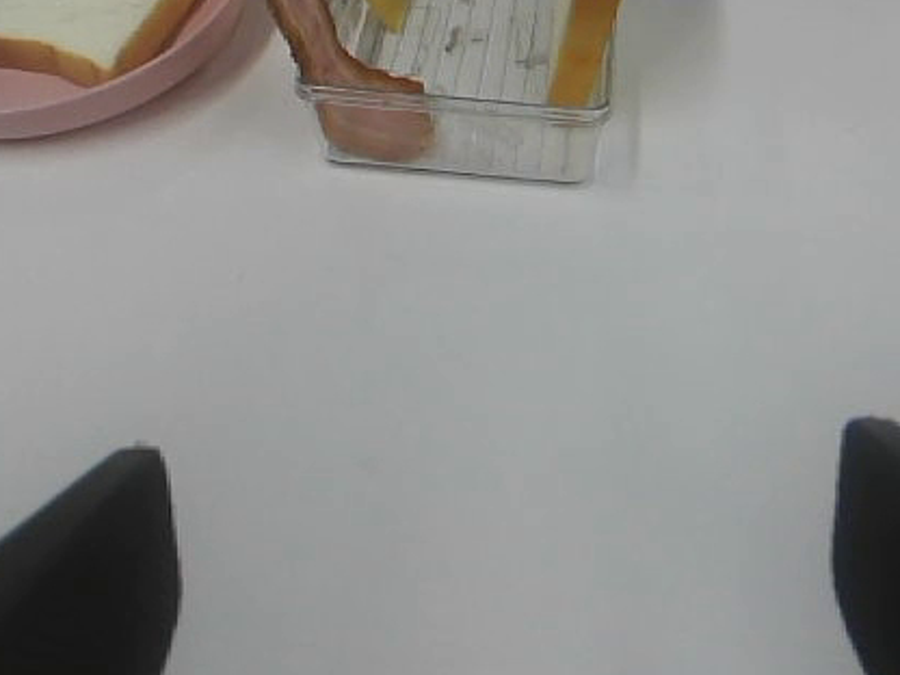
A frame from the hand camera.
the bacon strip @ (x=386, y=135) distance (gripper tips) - 0.352 metres
